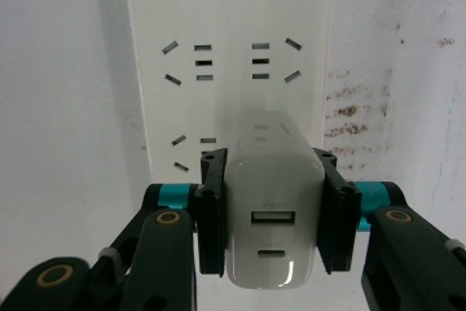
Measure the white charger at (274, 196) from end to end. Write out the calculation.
Actual span ≈ 7.3 cm
Opposite edges: (274, 113), (274, 288)
Span in pixels = 288 − 113 = 175 px
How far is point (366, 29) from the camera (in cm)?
14.6
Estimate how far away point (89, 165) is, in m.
0.171
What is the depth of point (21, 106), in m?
0.159
